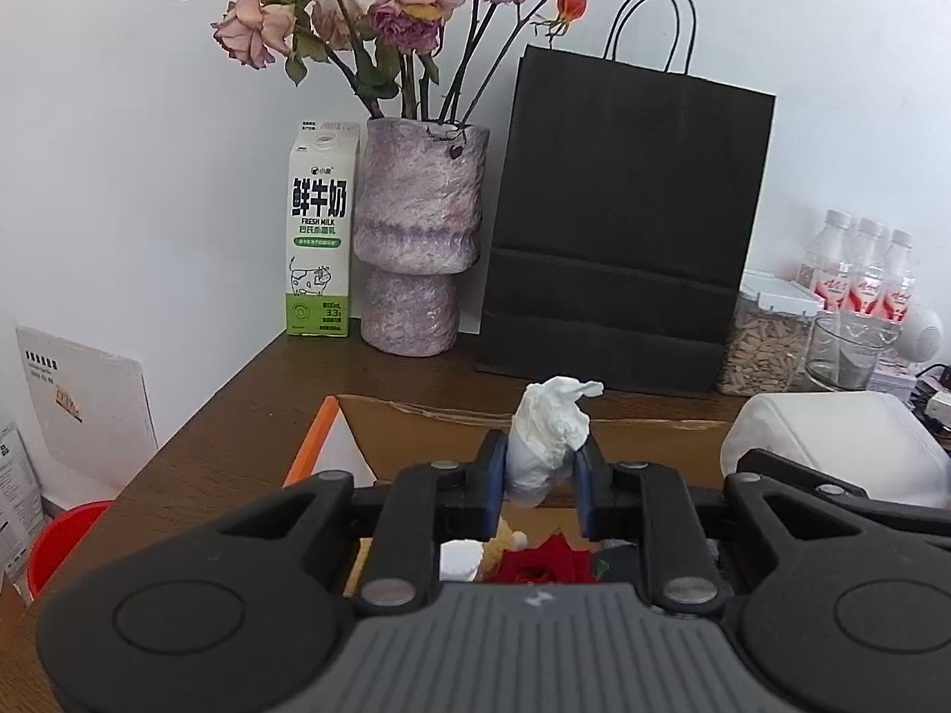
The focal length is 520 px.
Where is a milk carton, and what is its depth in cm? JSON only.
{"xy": [324, 153], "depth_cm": 47.7}
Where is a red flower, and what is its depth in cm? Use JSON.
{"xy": [550, 564], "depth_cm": 22.5}
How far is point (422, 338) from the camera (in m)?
0.530
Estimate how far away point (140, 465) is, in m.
0.725
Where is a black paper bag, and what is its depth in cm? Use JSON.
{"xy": [631, 172], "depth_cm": 47.5}
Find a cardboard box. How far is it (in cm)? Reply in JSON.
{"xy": [363, 436], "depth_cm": 31.2}
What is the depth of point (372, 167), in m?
0.467
